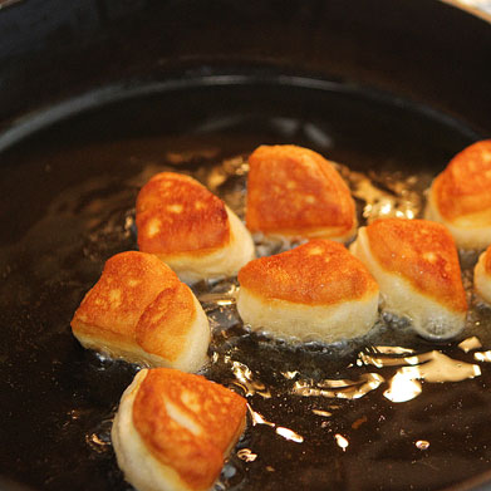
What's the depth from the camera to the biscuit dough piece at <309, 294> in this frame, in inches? Approximately 13.8 inches.
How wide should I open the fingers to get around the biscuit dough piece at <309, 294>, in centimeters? Around 4.2 centimeters across.
